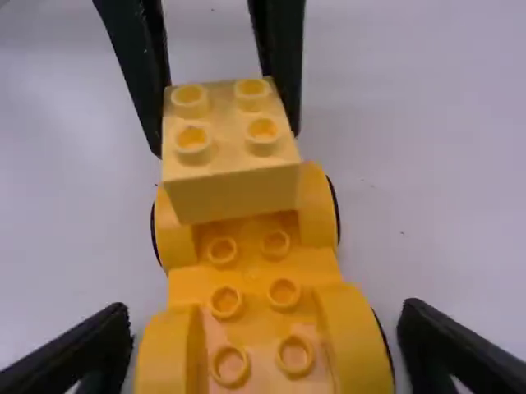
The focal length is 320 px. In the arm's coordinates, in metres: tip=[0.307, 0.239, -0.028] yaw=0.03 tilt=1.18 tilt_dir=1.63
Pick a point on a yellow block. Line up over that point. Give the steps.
Yellow block: pixel (239, 193)
Going straight down, the gripper lands at: (266, 318)
Offset right in the picture ~ -0.004 m
Offset up in the picture ~ 0.017 m
Picture right, in the arm's axes = (cos(yaw), sin(yaw)) = (cos(0.03), sin(0.03)) = (1.000, 0.030)
Picture up, in the arm's axes = (-sin(yaw), cos(yaw)) = (-0.030, 1.000)
Move = offset right * picture right + offset up * picture up = -0.004 * (1.000, 0.030) + 0.017 * (-0.030, 1.000) = (-0.005, 0.017) m
New position = tip + move = (0.307, 0.239) + (-0.005, 0.017) = (0.302, 0.256) m
Distance to move = sqrt((-0.005)**2 + 0.017**2) = 0.018 m
Lined up before the move (within 0.02 m)? 0.018 < 0.02, so yes
